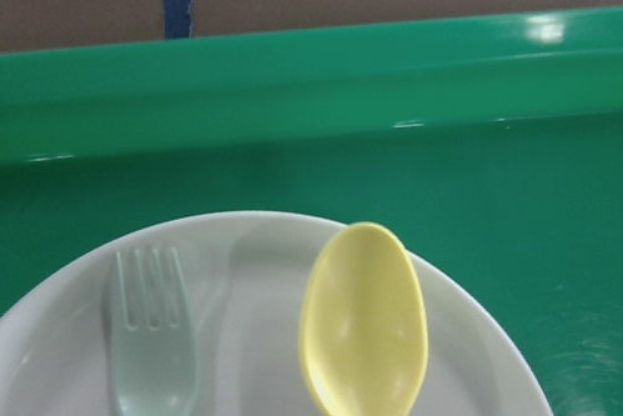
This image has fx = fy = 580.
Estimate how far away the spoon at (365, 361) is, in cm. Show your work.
Actual span ≈ 3.3 cm
Edge pixels: (300, 361), (426, 361)
Span in pixels = 426 − 300 = 126 px
Depth = focal length × actual span ÷ span in pixels = 580 × 3.3 ÷ 126 = 15.2 cm
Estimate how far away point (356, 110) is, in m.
0.18
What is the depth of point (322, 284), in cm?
15.4
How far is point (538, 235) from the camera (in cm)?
19.7
